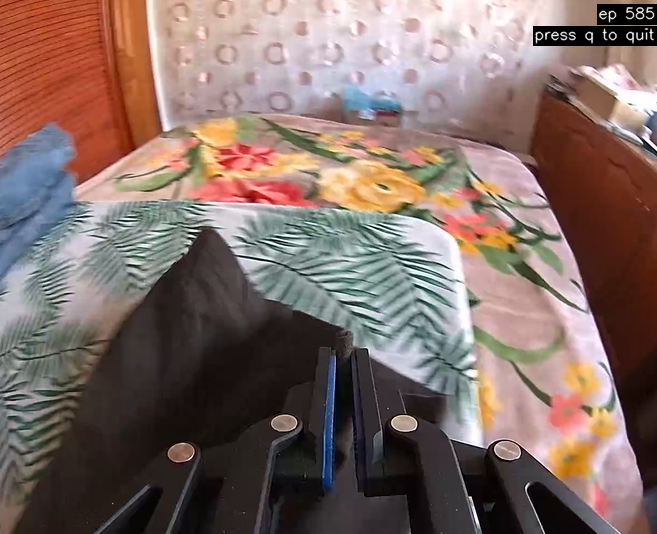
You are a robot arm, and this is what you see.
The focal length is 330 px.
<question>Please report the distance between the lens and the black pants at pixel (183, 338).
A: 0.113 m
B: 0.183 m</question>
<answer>B</answer>
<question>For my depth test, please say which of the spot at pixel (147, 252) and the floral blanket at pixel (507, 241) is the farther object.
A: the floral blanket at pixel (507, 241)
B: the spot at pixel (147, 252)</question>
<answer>A</answer>
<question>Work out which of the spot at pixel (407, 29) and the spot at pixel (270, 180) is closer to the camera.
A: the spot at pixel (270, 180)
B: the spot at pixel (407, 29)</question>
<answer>A</answer>
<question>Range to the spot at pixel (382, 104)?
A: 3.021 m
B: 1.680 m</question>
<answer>B</answer>
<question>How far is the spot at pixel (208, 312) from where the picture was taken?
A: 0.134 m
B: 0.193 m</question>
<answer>B</answer>
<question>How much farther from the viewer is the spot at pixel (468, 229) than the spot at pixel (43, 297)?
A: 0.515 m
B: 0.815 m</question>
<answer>A</answer>
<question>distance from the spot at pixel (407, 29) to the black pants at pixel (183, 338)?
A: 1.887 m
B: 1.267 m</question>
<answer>A</answer>
